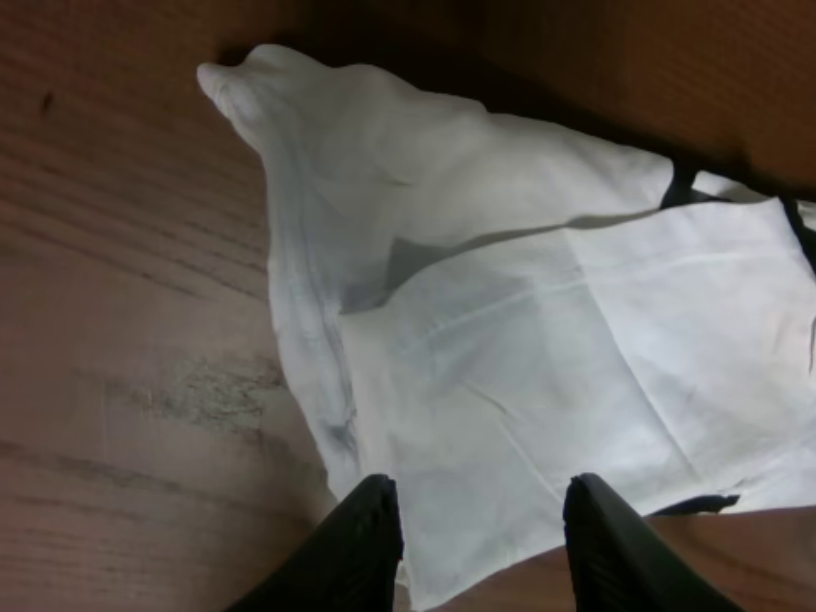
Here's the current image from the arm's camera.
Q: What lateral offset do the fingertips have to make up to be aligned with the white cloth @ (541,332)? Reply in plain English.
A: Estimate: 21 mm right.
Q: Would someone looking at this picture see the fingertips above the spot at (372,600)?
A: Yes.
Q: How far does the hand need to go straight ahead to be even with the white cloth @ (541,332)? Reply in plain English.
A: About 100 mm, forward only.
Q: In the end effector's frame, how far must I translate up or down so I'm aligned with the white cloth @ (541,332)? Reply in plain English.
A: Shift 22 mm down.
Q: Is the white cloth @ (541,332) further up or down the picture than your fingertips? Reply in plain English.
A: The white cloth @ (541,332) is further up in the picture.
